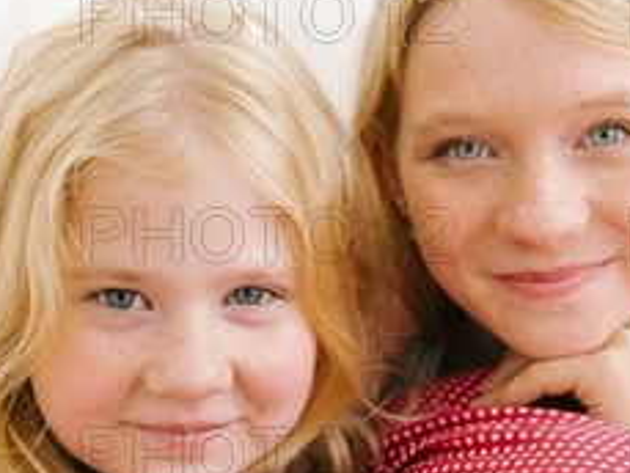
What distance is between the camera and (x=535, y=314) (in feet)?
3.19

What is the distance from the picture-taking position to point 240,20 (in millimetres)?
954

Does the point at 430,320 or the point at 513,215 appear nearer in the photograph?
the point at 513,215

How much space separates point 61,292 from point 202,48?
0.18 metres

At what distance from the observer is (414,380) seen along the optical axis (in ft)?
3.70

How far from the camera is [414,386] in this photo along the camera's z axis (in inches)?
43.2

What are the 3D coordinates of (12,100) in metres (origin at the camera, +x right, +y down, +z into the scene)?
(-0.19, -0.08, 0.91)

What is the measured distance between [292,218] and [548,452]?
0.67ft

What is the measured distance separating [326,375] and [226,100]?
0.20 metres

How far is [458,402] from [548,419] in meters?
0.13

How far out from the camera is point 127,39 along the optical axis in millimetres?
913

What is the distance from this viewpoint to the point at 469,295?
3.31 ft

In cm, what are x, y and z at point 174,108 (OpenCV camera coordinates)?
(-8, -7, 86)

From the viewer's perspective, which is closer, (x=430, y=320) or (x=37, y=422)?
(x=37, y=422)

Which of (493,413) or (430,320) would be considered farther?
(430,320)

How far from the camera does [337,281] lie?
92 centimetres

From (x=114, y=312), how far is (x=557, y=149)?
0.31 m

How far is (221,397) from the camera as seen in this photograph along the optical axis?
0.85 m

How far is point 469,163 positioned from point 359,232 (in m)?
0.09

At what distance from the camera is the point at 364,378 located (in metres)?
0.99

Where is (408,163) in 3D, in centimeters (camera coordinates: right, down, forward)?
(6, -5, 100)
